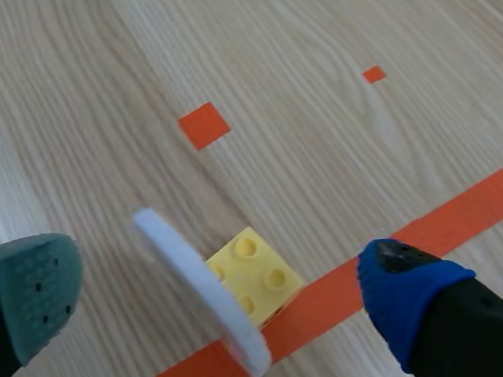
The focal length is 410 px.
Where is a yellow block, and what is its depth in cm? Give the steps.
Pixel: (246, 265)
Edges: (226, 245), (281, 305)
Apparent size = sqrt((281 - 226)**2 + (305 - 245)**2) = 81 px
True size ~ 3.1 cm
Depth = focal length * true size / apparent size = 410 * 3.1 / 81 = 15.7 cm
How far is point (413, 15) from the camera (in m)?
0.22
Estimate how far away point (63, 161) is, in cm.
19.4
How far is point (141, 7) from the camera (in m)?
0.22
